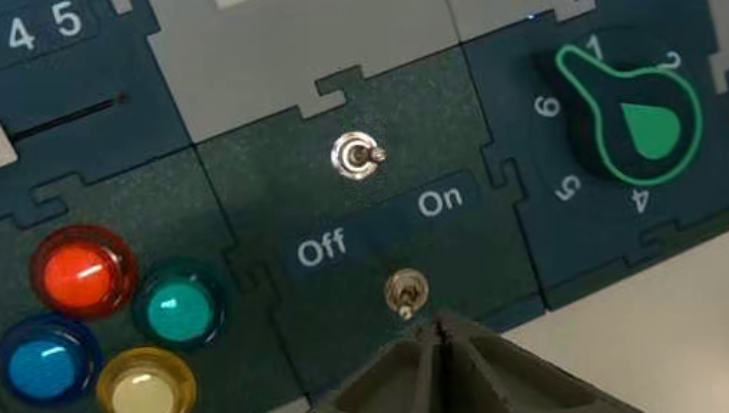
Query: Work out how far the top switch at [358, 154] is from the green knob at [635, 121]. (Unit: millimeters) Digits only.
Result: 98
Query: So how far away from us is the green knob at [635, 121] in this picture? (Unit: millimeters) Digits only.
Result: 214
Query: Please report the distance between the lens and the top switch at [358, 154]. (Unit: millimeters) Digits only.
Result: 221
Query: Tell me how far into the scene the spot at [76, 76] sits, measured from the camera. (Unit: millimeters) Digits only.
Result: 205
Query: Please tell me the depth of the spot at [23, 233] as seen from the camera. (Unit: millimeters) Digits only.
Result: 208
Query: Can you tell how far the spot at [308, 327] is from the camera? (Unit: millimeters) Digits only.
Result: 228
